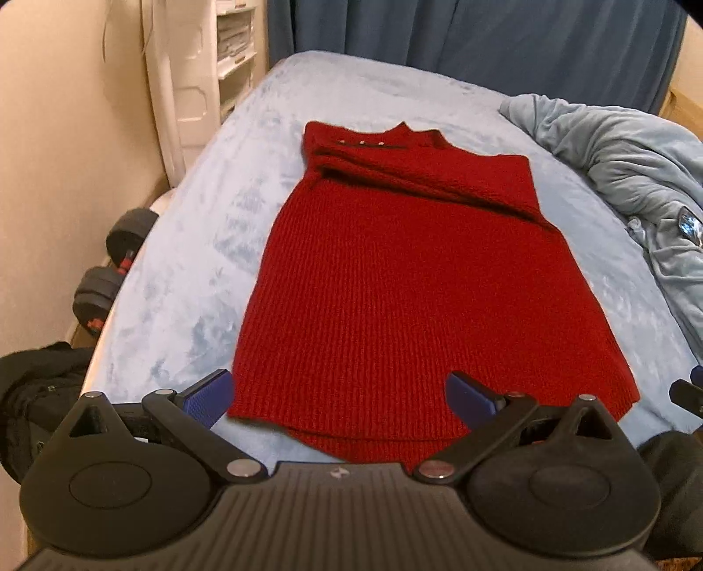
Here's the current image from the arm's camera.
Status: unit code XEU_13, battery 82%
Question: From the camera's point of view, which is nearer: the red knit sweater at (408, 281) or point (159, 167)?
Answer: the red knit sweater at (408, 281)

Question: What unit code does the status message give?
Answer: XEU_13

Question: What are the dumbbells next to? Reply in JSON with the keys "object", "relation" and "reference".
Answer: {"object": "dumbbells", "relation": "next to", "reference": "bed"}

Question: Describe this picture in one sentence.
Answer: A red ribbed knit garment lies folded on a bed with a light blue cover, with a two-fingered gripper in the foreground and dark blue curtains behind.

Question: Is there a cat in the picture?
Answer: No, there isn't.

